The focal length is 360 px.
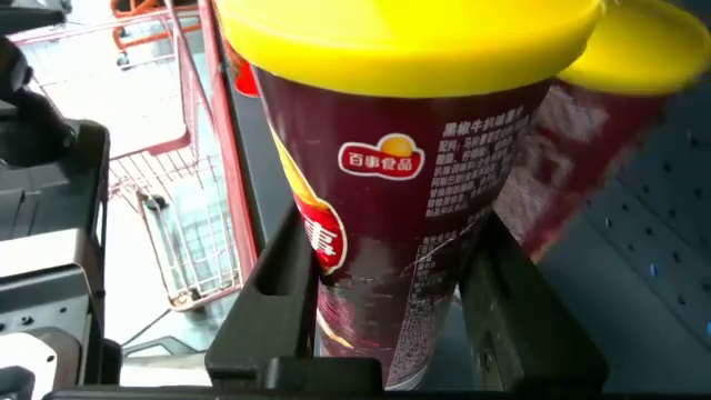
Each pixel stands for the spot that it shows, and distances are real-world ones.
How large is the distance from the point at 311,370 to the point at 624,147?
0.155m

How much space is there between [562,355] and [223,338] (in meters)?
0.068

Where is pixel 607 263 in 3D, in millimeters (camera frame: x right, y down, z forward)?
(212, 55, 301)

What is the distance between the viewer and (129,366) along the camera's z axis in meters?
0.902

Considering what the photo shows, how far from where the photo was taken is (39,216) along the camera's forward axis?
450mm

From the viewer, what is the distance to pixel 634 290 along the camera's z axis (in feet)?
0.933

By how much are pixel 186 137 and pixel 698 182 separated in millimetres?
752

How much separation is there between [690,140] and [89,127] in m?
0.707

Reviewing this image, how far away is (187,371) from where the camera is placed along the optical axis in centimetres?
90.1

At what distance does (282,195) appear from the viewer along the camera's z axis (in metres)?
0.350

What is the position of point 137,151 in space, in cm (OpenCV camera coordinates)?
(-41.8, -9.0, 69.4)

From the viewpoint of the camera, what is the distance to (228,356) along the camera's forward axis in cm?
7.2

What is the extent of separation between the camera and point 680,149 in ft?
0.835

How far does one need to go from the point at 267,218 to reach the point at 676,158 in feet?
1.062

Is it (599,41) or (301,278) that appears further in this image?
(599,41)

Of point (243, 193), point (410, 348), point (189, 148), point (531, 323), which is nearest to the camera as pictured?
point (531, 323)

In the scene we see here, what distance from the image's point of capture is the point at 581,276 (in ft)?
0.962

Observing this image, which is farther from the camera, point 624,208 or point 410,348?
point 624,208

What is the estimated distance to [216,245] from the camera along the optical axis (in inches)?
52.80

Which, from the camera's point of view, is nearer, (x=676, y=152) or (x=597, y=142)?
(x=597, y=142)

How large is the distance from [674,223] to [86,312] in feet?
1.877

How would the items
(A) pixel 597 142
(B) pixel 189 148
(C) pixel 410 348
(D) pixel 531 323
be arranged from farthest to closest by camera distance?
(B) pixel 189 148, (A) pixel 597 142, (C) pixel 410 348, (D) pixel 531 323

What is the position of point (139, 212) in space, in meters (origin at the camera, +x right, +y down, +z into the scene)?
(-0.801, 0.054, 1.345)
